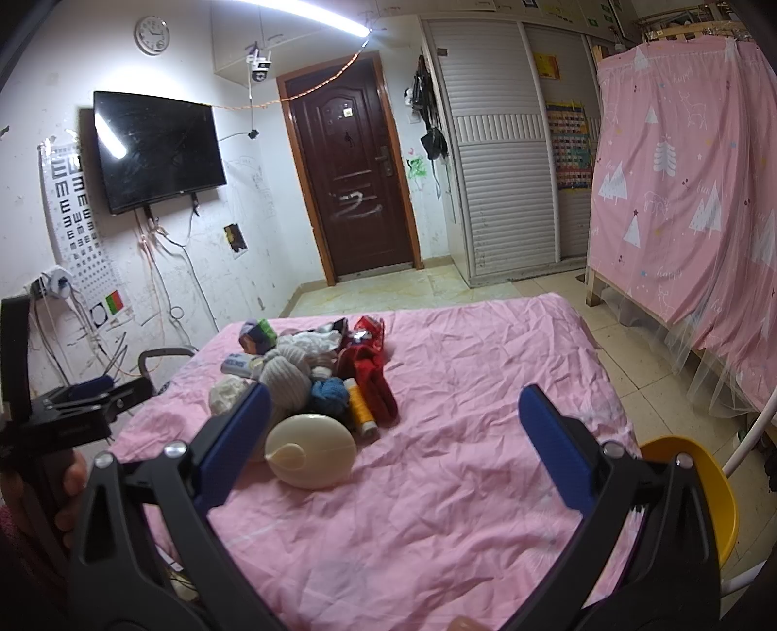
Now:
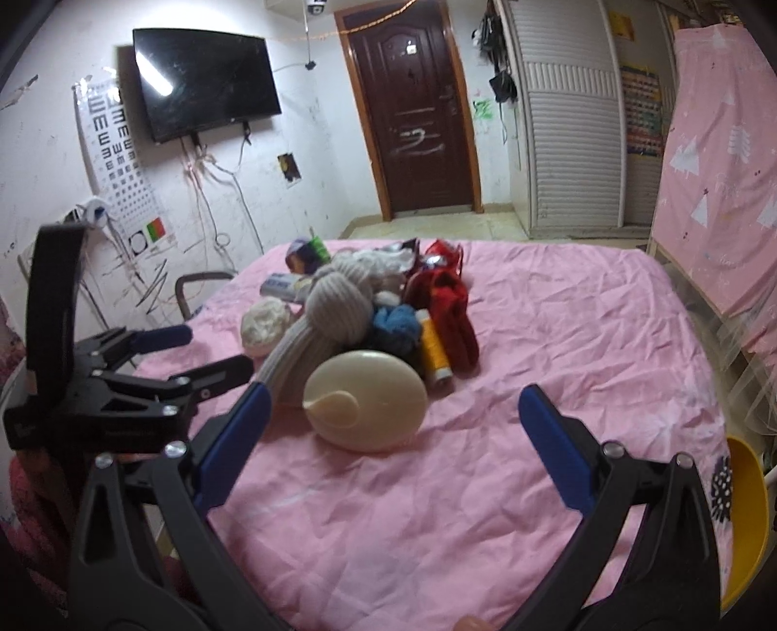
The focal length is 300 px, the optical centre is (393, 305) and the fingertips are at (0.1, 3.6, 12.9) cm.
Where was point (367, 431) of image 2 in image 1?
[313, 471]
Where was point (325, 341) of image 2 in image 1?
[277, 409]
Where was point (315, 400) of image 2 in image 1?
[274, 453]
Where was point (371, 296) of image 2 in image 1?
[308, 372]
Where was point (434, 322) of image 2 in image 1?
[360, 388]
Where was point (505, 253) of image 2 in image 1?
[423, 320]
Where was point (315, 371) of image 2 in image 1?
[271, 431]
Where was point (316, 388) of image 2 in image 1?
[273, 444]
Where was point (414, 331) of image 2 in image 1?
[343, 397]
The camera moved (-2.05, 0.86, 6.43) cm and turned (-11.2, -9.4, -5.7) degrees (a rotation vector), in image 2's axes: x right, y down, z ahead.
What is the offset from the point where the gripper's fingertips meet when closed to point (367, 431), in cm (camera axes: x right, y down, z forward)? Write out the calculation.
Same point in image 1: (313, 471)
Lens distortion: too large to triangulate
Estimated depth ≈ 15.2 cm
Right of the camera ≈ -1.4 cm
Down from the camera ≈ 6.8 cm
From the fingertips = (right, down, depth) - fingertips = (-1.4, 6.8, 15.2) - (0.1, 3.6, 12.9) = (-1.5, 3.2, 2.3) cm
Between the fingers? no
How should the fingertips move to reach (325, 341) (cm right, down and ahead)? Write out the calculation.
Same point in image 1: (277, 409)
Lens distortion: too large to triangulate
Estimated depth ≈ 19.3 cm
Right of the camera ≈ -4.5 cm
Down from the camera ≈ 2.4 cm
From the fingertips = (right, down, depth) - fingertips = (-4.5, 2.4, 19.3) - (0.1, 3.6, 12.9) = (-4.6, -1.2, 6.4) cm
Between the fingers? no
